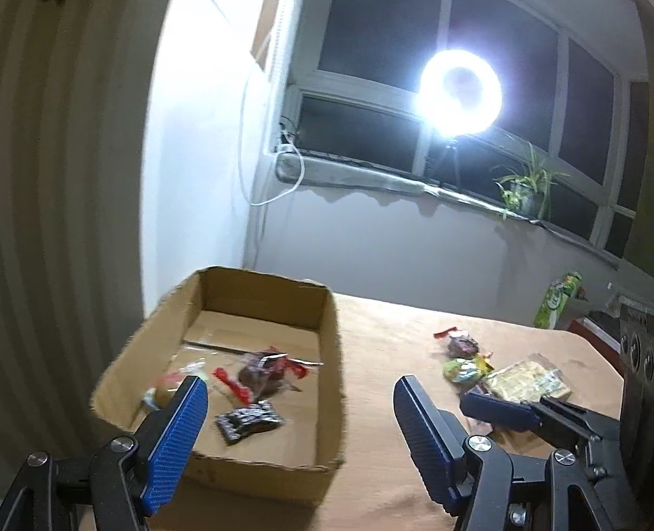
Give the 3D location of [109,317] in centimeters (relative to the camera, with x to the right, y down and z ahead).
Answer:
(-20.0, 4.4, 24.1)

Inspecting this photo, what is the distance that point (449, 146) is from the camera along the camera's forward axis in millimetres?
919

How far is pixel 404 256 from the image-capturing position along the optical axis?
3.099 ft

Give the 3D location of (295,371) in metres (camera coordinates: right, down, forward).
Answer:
(-0.030, 0.102, 0.293)

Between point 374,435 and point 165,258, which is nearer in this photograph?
point 374,435

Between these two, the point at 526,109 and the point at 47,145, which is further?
the point at 526,109

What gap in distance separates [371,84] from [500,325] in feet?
4.48

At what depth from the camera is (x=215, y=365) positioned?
0.976 ft

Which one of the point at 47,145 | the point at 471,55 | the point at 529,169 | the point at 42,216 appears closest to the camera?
the point at 47,145

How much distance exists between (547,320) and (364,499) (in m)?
1.17

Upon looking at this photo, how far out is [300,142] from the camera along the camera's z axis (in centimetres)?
155.9

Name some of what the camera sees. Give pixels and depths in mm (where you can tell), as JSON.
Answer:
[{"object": "cardboard box", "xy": [330, 366]}, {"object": "brown wrapped cake", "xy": [263, 371], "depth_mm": 266}, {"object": "black sachet", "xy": [249, 420], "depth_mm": 227}]

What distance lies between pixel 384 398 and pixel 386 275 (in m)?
0.67

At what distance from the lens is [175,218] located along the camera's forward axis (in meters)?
0.31

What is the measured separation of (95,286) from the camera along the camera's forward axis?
23.0cm

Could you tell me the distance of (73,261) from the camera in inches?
8.73

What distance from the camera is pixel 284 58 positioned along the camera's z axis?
2.712 ft

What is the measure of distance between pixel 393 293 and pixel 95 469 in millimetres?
965
